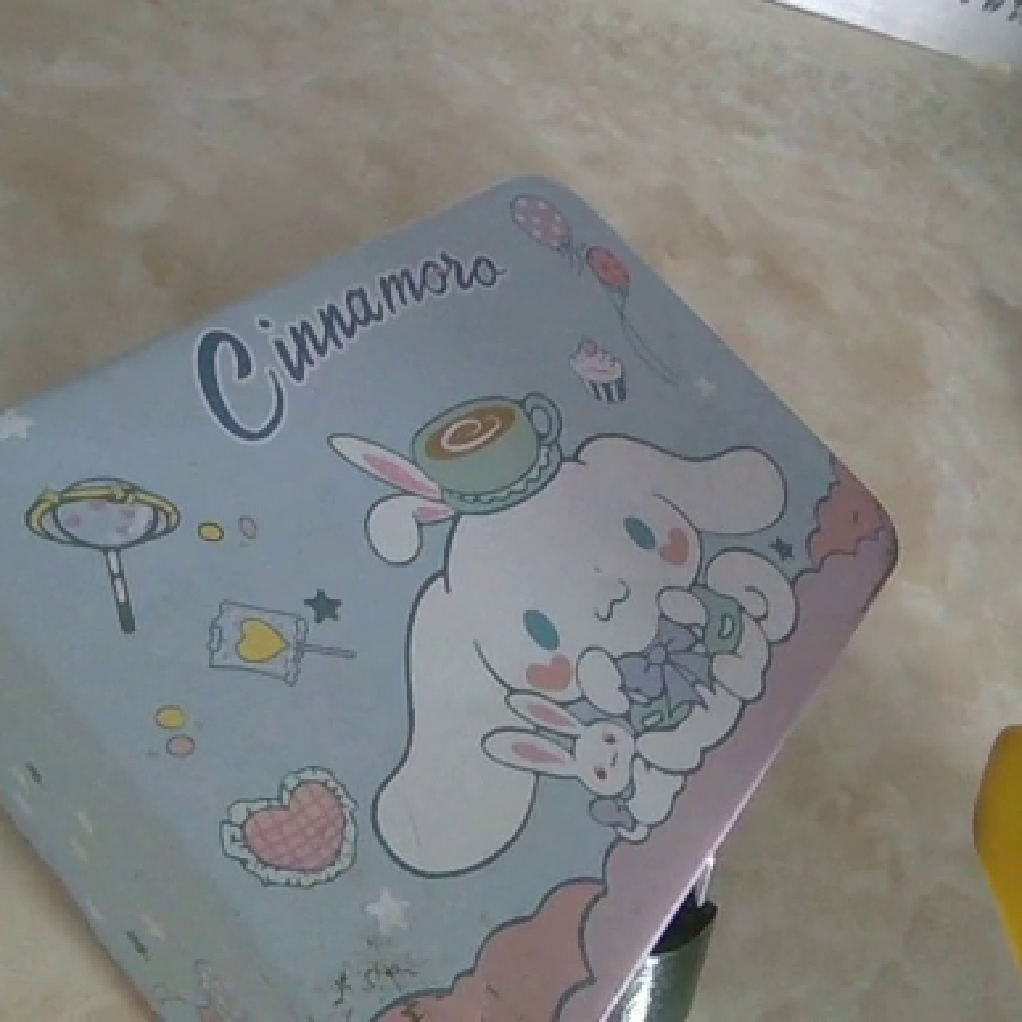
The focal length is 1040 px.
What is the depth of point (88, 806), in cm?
15.7
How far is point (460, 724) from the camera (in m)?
0.166
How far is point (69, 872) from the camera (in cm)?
18.2
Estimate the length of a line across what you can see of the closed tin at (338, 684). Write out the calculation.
Actual size ≈ 18.2 cm
Endpoints: (63, 884), (758, 380)
Size in pixels = √((758 − 63)² + (884 − 380)²) = 859 px
